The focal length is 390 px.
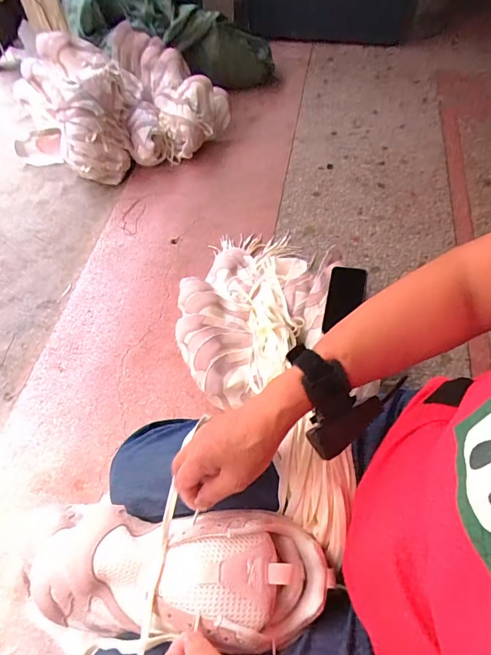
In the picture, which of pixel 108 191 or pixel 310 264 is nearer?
pixel 310 264

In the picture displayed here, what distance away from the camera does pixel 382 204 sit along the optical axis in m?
1.276

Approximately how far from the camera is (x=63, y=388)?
36.60 inches

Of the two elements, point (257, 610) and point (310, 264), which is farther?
point (310, 264)

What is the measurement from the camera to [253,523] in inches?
14.38

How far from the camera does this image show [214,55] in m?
1.505

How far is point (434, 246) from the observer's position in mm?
1166

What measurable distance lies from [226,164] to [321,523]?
4.113ft

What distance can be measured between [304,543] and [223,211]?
108.1 centimetres

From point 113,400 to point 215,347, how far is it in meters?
0.304

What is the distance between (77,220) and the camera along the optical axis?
1.231 metres

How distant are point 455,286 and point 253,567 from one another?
29.1cm

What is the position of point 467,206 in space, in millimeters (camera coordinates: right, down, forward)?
(720, -392, 1273)

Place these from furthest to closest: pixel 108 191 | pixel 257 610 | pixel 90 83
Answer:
1. pixel 108 191
2. pixel 90 83
3. pixel 257 610

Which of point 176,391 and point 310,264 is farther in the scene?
point 310,264

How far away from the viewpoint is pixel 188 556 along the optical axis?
13.82 inches

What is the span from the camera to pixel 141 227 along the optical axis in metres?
1.200

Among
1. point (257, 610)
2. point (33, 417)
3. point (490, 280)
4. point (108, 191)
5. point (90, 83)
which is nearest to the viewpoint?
point (490, 280)

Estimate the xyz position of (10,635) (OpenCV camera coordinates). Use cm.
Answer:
(-41.7, 54.5, 69.4)

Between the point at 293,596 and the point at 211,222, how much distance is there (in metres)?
1.077

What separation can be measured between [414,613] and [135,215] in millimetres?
1187

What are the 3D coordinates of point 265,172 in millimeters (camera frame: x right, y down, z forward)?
(70, -534, 1353)

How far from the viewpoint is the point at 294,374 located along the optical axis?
0.335 metres
